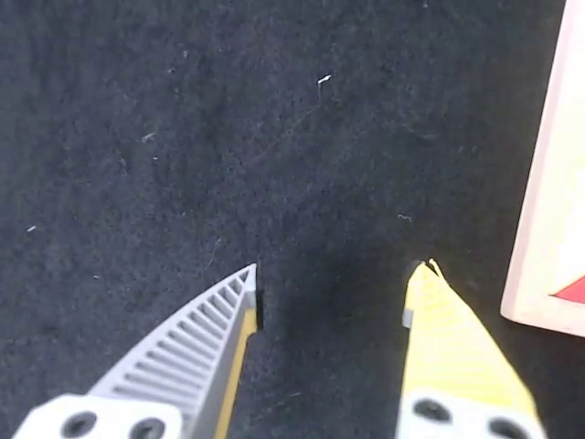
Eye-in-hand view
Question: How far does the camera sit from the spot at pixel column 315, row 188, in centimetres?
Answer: 14.8 cm or so.

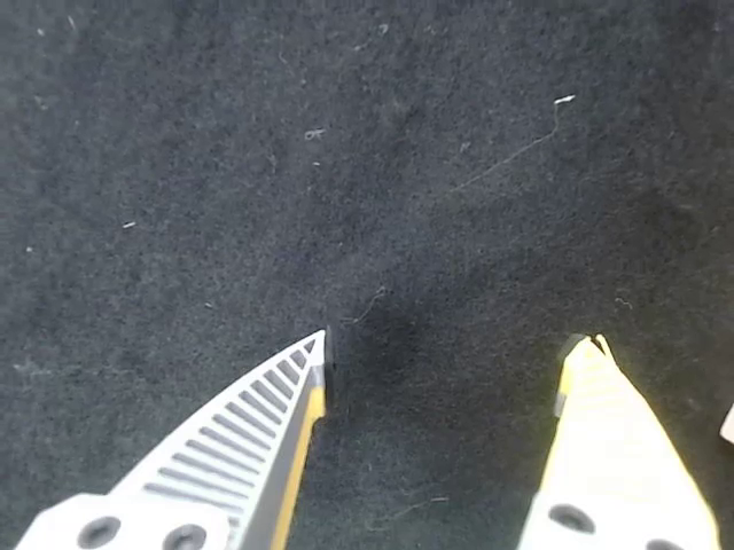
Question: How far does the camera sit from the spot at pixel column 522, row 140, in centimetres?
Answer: 13.8 cm or so.

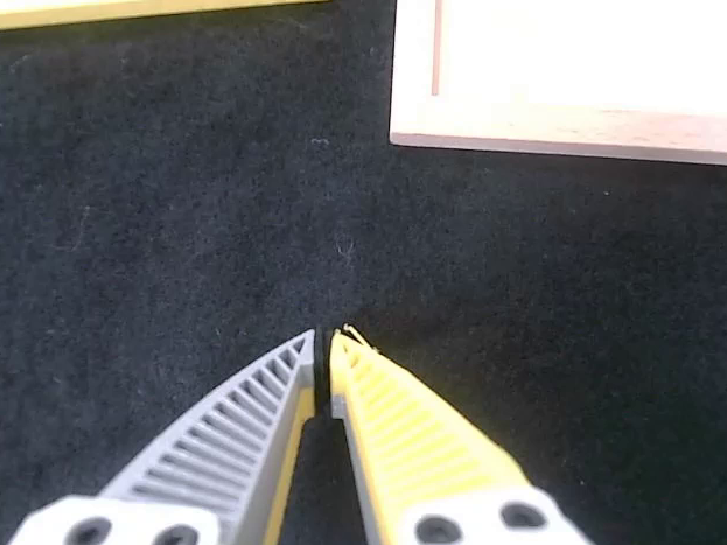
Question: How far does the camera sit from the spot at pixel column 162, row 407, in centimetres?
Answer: 13.7 cm or so.

